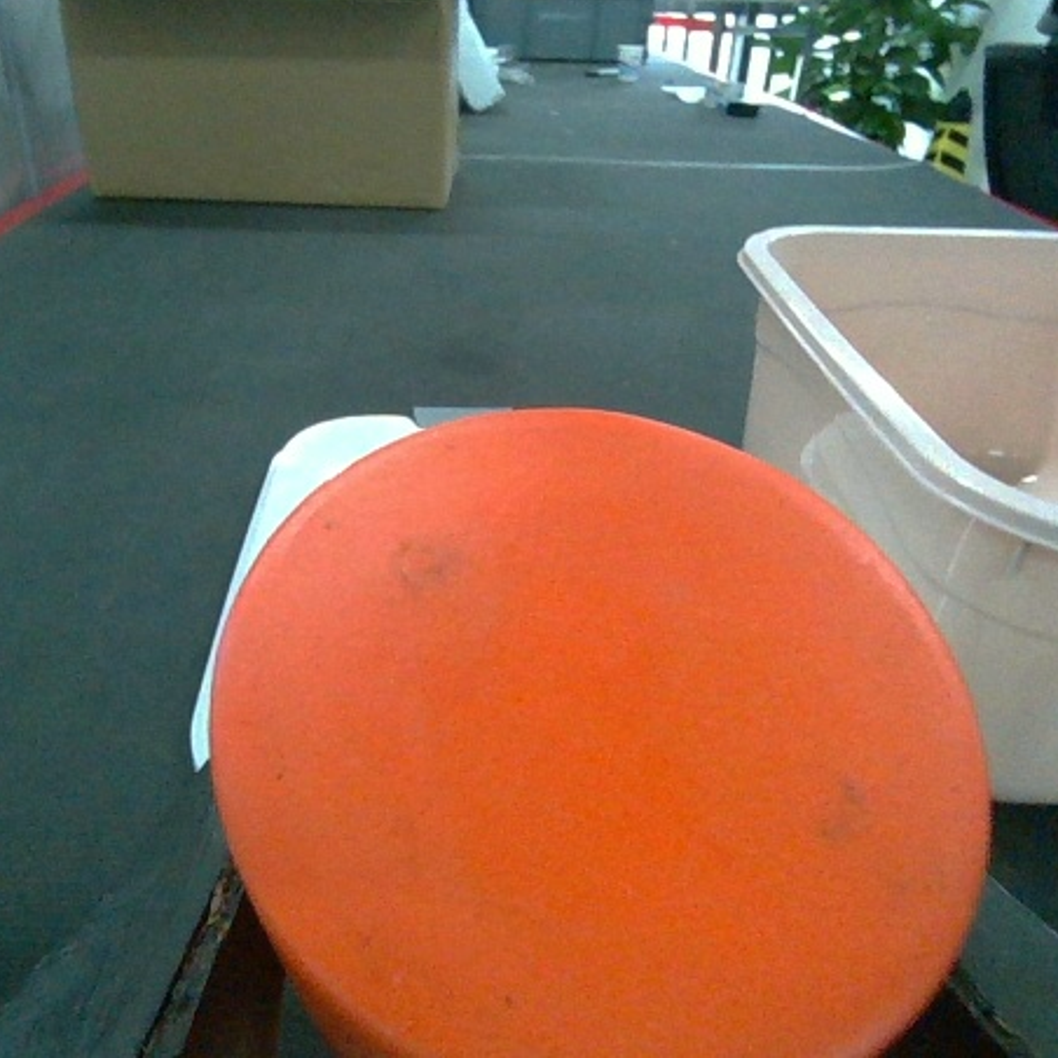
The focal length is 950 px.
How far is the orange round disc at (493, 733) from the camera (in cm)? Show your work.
Physical size ≈ 5.1 cm
Opposite edges: (214, 733), (977, 733)
Size in pixels = 977 - 214 = 763 px
Depth = focal length · physical size / size in pixels = 950 · 5.1 / 763 = 6.3 cm
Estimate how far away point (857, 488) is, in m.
0.373
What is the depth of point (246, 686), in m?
0.064
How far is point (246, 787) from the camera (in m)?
0.063
